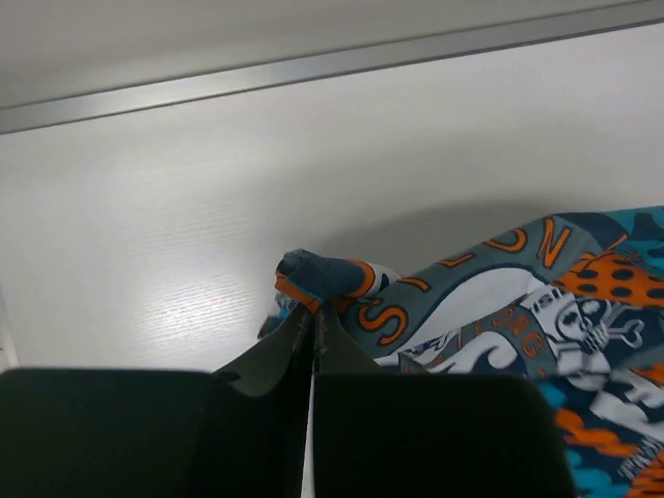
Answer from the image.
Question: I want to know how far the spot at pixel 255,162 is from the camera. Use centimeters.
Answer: around 38.8 cm

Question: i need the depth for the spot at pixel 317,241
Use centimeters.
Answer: around 39.3 cm

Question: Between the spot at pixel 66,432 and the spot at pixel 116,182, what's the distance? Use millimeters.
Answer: around 391 mm

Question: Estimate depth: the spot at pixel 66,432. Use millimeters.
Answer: around 32 mm

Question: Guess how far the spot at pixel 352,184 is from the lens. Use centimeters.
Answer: around 39.9 cm

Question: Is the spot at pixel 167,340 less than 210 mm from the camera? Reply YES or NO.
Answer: NO

